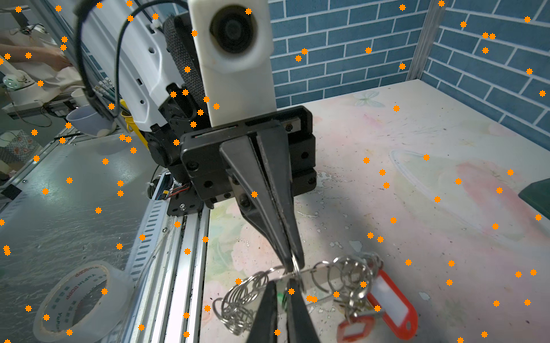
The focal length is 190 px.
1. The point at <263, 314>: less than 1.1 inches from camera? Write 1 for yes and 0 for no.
0
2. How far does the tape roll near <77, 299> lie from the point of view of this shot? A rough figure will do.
Approx. 12 inches.
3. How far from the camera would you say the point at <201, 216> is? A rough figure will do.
Approx. 15 inches.
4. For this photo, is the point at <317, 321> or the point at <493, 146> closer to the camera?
The point at <317, 321>.
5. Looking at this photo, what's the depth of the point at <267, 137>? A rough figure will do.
Approx. 5 inches.
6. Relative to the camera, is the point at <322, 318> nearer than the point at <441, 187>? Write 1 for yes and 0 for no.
1
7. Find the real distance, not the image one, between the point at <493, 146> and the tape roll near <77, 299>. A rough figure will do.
Approx. 33 inches.
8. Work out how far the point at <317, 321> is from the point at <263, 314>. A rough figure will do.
Approx. 9 inches.
